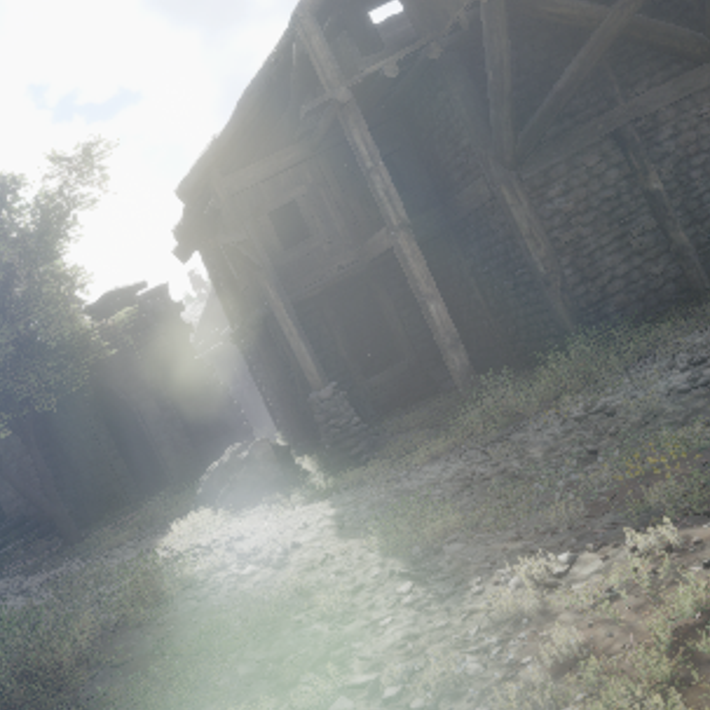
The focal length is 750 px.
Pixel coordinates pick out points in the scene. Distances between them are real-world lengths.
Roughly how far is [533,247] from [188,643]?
1071 cm

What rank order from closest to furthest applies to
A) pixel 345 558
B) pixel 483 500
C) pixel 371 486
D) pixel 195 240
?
pixel 345 558
pixel 483 500
pixel 371 486
pixel 195 240

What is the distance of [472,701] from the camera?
5311 mm

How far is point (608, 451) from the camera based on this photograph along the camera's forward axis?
9.56 meters

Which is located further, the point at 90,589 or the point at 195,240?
the point at 195,240

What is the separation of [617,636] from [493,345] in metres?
13.9

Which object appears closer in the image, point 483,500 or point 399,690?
point 399,690

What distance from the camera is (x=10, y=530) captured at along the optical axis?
2425 cm

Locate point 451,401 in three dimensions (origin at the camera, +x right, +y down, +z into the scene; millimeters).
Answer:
(1929, 1071, 16686)

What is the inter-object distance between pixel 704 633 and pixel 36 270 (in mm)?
19668

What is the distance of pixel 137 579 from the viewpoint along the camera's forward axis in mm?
9735

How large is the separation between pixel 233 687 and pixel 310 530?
3.88 meters

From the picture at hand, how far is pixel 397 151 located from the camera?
59.1 feet

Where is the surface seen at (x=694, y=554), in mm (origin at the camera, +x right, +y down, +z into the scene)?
(2529, 1558, 6182)

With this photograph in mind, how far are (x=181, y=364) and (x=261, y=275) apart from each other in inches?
503

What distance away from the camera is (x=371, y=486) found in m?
12.1

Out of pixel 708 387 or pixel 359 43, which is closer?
pixel 708 387

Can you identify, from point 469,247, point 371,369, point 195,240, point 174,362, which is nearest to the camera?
point 469,247

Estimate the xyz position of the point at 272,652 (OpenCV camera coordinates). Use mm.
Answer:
(-861, 3104, 7516)

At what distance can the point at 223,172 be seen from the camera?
18744mm

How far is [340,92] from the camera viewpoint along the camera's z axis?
14.9 m

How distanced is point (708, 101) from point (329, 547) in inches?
487

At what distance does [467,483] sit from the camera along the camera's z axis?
10.7m
